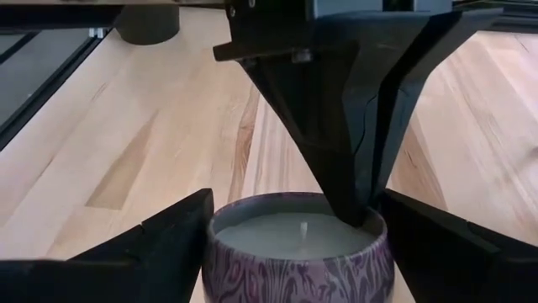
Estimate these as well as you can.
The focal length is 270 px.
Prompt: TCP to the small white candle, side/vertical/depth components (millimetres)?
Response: Move the gripper 5 millimetres to the left, 5 millimetres down and 16 millimetres back.

